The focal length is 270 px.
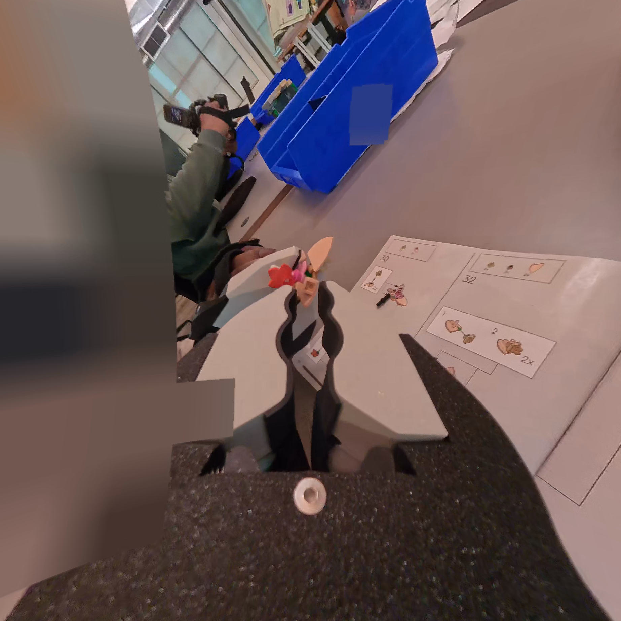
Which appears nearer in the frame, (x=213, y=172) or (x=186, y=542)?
(x=186, y=542)

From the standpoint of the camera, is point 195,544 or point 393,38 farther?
point 393,38

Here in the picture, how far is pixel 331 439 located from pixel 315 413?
0.03 m

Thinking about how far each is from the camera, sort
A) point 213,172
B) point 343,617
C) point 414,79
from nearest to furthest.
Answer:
point 343,617 < point 414,79 < point 213,172

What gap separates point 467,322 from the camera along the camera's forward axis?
0.19m

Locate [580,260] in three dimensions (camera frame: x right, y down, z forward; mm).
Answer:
(161, -30, 160)

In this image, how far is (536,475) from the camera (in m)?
0.13

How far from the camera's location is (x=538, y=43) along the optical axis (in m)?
0.29

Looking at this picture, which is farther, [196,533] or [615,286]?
[615,286]

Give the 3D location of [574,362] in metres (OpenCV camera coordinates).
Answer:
(0.137, 0.028, 0.140)

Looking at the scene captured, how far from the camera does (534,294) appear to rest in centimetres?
16.8

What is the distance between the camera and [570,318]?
149 millimetres

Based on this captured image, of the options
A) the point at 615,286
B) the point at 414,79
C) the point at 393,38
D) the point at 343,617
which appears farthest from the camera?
the point at 414,79

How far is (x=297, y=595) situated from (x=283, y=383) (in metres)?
0.04

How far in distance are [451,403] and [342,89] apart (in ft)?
1.51

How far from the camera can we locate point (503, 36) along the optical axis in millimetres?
346

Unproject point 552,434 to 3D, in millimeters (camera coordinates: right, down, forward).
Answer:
(121, 62, 134)

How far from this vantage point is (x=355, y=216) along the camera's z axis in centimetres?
37.0

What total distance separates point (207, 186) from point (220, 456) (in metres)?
0.80

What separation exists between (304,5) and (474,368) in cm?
101.3

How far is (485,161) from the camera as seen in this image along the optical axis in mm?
259

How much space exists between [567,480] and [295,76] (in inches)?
67.97

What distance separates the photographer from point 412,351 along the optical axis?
0.09m
